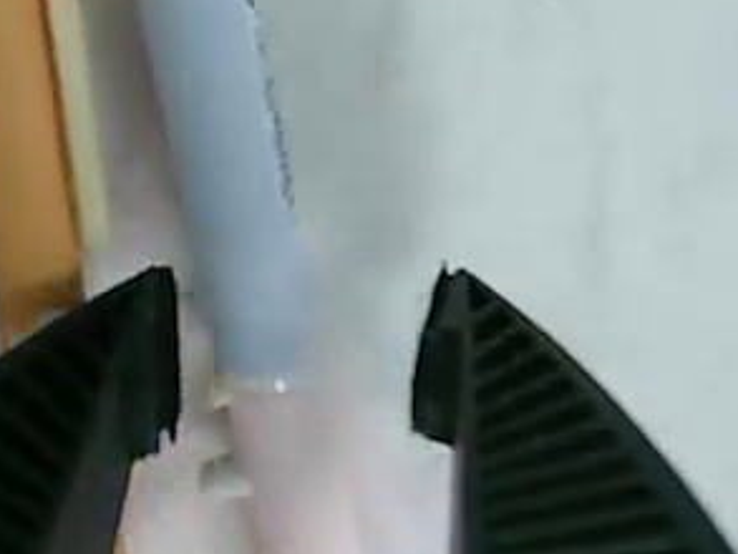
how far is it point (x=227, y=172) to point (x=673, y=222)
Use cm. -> Approx. 6 cm
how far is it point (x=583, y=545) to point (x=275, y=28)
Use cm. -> Approx. 7 cm
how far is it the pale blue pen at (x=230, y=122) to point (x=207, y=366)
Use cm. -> Approx. 4 cm
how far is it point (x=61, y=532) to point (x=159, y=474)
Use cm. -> Approx. 6 cm
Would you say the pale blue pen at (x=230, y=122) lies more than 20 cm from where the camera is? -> No
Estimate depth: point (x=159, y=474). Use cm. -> Approx. 15 cm
